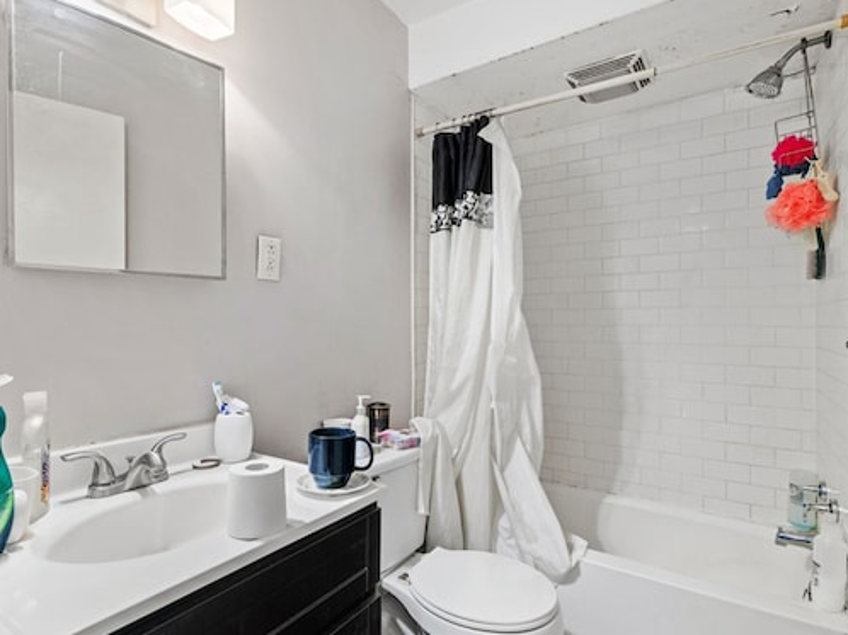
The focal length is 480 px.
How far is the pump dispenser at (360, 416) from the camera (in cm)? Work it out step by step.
Endpoints: (361, 394), (359, 437)
Real size ≈ 14.4 cm
Apparent size = √((361 - 359)² + (437 - 394)²) = 43 px
Distance from the camera = focal length × real size / apparent size = 480 × 14.4 / 43 = 160.7 cm
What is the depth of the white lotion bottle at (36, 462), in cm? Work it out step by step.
Endpoints: (36, 391), (36, 521)
Real size ≈ 23.9 cm
Apparent size = 521 - 391 = 130 px
Distance from the camera = focal length × real size / apparent size = 480 × 23.9 / 130 = 88.2 cm
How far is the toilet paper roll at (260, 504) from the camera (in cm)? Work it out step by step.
Endpoints: (256, 459), (256, 540)
Real size ≈ 13.2 cm
Apparent size = 540 - 459 = 81 px
Distance from the camera = focal length × real size / apparent size = 480 × 13.2 / 81 = 78.2 cm
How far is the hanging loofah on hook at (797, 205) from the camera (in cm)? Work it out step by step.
Endpoints: (767, 207), (835, 207)
Real size ≈ 21.2 cm
Apparent size = 835 - 767 = 68 px
Distance from the camera = focal length × real size / apparent size = 480 × 21.2 / 68 = 149.6 cm
